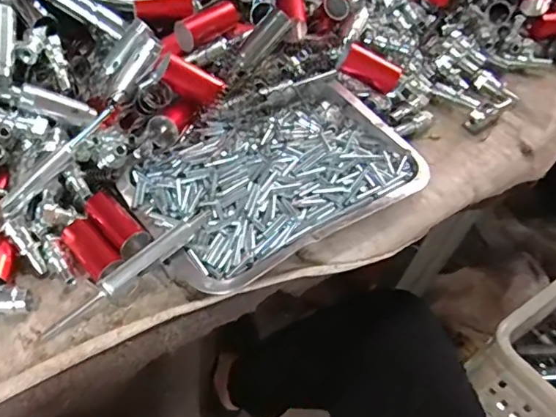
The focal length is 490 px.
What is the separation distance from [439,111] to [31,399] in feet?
1.650

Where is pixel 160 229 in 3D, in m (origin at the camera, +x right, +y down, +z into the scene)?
(-0.104, 0.018, 0.414)

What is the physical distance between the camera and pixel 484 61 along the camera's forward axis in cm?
63.4

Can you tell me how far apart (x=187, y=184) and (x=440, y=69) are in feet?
1.147

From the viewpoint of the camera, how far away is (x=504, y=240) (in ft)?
3.753

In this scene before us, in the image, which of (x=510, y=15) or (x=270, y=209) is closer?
(x=270, y=209)

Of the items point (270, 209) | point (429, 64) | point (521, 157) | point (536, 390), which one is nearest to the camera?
point (270, 209)

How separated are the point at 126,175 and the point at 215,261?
0.127 meters

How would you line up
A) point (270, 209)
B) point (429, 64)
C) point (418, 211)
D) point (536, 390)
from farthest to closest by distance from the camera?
point (536, 390) > point (429, 64) > point (418, 211) > point (270, 209)

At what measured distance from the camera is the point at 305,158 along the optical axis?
47.1 cm

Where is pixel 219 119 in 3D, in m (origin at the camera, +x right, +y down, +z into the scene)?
(-0.060, -0.084, 0.478)

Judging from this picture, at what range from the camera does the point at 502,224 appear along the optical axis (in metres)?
1.155

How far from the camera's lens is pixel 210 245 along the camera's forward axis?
405 millimetres

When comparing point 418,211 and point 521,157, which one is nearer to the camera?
point 418,211

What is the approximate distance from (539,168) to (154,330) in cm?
44.4

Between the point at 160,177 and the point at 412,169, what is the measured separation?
23.7 centimetres

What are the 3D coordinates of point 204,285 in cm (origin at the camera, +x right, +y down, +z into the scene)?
(-6.0, 6.1, 37.7)

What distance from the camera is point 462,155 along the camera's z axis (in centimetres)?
54.3

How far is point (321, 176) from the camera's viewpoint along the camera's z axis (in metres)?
0.460

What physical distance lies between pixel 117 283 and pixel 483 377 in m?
0.613

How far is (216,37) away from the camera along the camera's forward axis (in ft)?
1.592

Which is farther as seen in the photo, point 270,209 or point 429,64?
point 429,64

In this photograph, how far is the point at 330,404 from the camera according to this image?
83.5 cm
